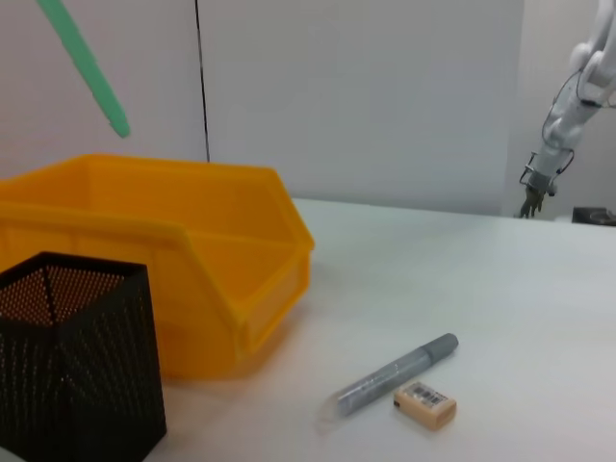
> What's the camera's distance to the pen holder seen at x=71, y=366 in inches?
11 in.
> If you stretched a string from the grey stick seen at x=396, y=370 straight to the trash can seen at x=172, y=279, how long would it be in inches?
6 in.
> Could you tell me the width of the eraser seen at x=425, y=403 in inches?
1 in.
> what depth is the trash can seen at x=172, y=279 at
[inches]
15 in.
